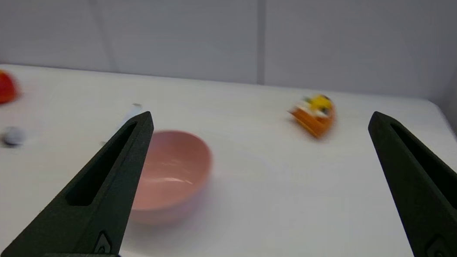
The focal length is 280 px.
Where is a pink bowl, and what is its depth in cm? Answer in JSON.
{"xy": [178, 160], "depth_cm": 42.5}
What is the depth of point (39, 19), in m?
0.690
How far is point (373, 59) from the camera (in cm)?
57.7
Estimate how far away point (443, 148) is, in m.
0.471
